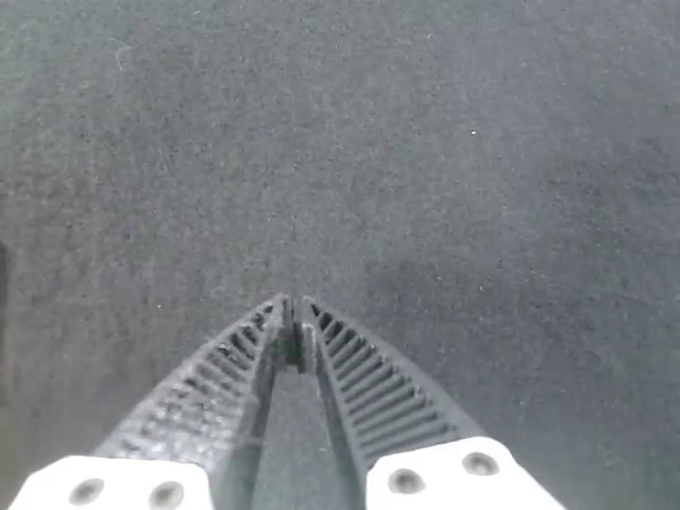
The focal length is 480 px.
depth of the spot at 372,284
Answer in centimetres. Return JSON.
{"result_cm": 17.1}
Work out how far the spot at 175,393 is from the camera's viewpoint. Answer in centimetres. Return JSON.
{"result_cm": 9.3}
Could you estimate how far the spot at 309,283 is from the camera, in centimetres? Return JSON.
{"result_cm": 17.2}
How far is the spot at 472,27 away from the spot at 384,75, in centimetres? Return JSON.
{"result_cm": 4.2}
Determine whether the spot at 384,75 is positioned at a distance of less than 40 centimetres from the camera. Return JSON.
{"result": true}
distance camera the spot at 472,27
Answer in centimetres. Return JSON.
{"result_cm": 19.7}
